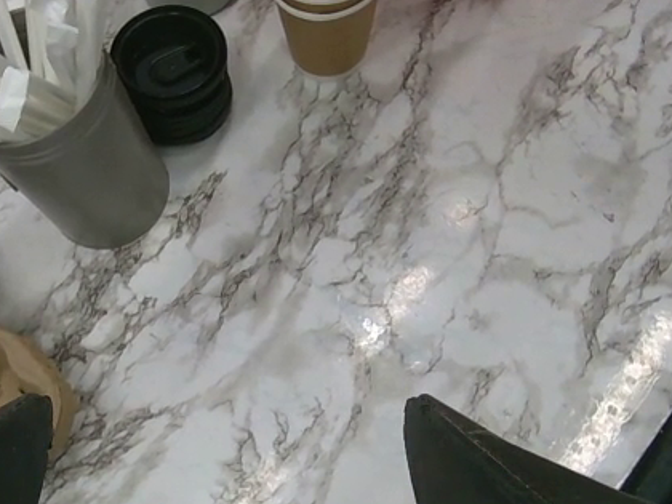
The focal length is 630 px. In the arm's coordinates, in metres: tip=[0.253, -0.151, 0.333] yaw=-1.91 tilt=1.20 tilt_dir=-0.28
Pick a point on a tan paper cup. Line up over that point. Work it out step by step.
Tan paper cup: at (328, 44)
Spot straight below the gripper: (308, 495)
Gap right in the picture ≈ 0.030 m
Gap up in the picture ≈ 0.337 m
Picture right, in the arm's axes = (cos(yaw), sin(yaw)) = (cos(-1.91), sin(-1.91)) = (-0.333, -0.943)
Picture up, in the arm's axes = (-sin(yaw), cos(yaw)) = (0.943, -0.333)
Move = gap right × picture right + gap up × picture up = 0.030 × (-0.333, -0.943) + 0.337 × (0.943, -0.333) = (0.308, -0.141) m
New position = tip + move = (0.253, -0.151) + (0.308, -0.141) = (0.561, -0.292) m
Length of the move = √(0.308² + (-0.141)²) = 0.339 m
Lined up before moving (within 0.02 m)? 0.339 ≥ 0.02, so no
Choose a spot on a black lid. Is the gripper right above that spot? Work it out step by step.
Black lid: at (168, 52)
Spot straight below the gripper: (308, 495)
Gap right in the picture ≈ -0.096 m
Gap up in the picture ≈ 0.337 m
Picture right, in the arm's axes = (cos(yaw), sin(yaw)) = (cos(-1.91), sin(-1.91)) = (-0.333, -0.943)
Picture up, in the arm's axes = (-sin(yaw), cos(yaw)) = (0.943, -0.333)
Move = gap right × picture right + gap up × picture up = -0.096 × (-0.333, -0.943) + 0.337 × (0.943, -0.333) = (0.350, -0.022) m
New position = tip + move = (0.253, -0.151) + (0.350, -0.022) = (0.603, -0.173) m
Length of the move = √(0.350² + (-0.022)²) = 0.351 m
Lined up (within 0.02 m)? 0.351 ≥ 0.02, so no
